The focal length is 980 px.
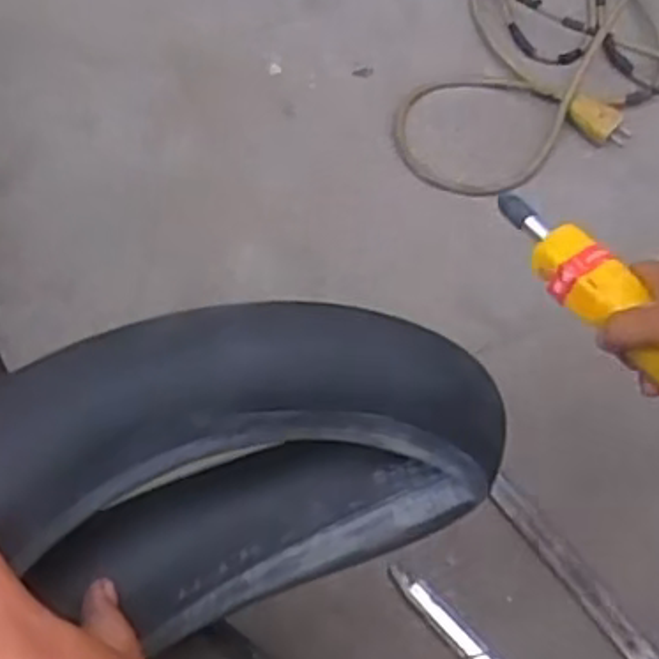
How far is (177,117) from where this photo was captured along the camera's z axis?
33.38 inches

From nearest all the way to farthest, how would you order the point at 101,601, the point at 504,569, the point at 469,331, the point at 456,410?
1. the point at 101,601
2. the point at 456,410
3. the point at 504,569
4. the point at 469,331

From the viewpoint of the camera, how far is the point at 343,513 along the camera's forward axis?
1.467 ft

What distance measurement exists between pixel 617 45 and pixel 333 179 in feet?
1.025

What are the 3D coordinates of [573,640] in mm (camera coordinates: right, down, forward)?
(161, 205, 661)

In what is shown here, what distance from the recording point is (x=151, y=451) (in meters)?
0.395

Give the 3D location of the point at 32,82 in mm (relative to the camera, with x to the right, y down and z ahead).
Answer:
(-260, -217, 849)

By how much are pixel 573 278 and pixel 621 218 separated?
27.2 centimetres

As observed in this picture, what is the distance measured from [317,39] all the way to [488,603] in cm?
54.1

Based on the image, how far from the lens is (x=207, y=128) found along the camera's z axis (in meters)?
0.853

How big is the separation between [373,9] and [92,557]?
737 mm

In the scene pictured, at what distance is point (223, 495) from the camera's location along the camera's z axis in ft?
1.432

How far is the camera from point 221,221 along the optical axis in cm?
82.0

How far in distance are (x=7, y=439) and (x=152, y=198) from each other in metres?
0.461

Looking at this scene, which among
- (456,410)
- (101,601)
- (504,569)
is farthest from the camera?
(504,569)

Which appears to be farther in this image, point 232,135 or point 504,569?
point 232,135

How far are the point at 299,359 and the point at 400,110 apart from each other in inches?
21.38

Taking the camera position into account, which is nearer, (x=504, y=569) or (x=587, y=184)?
(x=504, y=569)

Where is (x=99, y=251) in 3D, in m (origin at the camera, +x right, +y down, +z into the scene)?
(-0.186, -0.063, 0.793)

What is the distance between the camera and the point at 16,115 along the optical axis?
0.833 meters

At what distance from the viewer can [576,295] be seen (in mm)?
620

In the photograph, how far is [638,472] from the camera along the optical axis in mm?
711

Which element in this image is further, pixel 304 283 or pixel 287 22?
pixel 287 22
